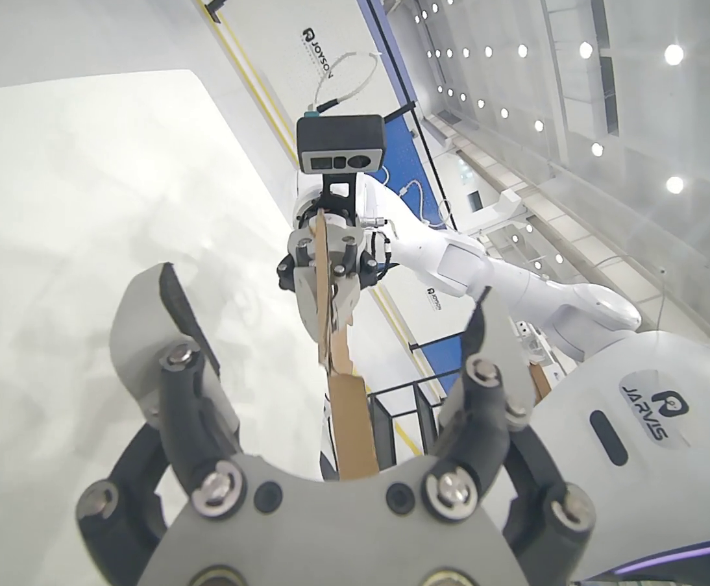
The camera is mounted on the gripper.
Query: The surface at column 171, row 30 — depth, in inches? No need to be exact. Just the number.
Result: 64
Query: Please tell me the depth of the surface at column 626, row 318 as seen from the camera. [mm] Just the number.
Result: 522
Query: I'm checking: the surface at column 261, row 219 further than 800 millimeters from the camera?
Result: no
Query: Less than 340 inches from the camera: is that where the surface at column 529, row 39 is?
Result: yes
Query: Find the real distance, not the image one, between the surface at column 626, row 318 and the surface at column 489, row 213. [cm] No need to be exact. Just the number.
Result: 590
